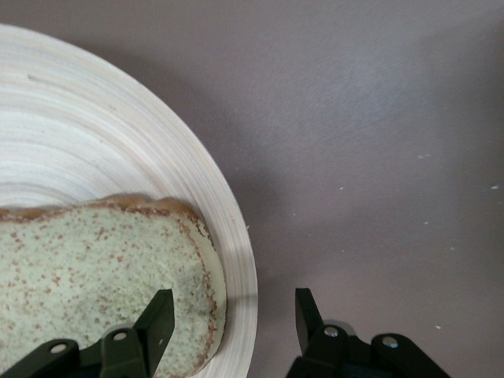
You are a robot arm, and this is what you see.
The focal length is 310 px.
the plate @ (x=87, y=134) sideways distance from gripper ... Left by 8.4 cm.
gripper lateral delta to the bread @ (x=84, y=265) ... Left by 8.5 cm.
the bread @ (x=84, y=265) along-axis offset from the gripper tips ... 1.1 cm.
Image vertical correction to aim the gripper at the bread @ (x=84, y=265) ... Up.
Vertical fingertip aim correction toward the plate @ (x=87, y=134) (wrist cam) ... Up.
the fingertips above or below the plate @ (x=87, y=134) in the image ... Below.
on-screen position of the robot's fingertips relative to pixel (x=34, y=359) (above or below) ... Above.
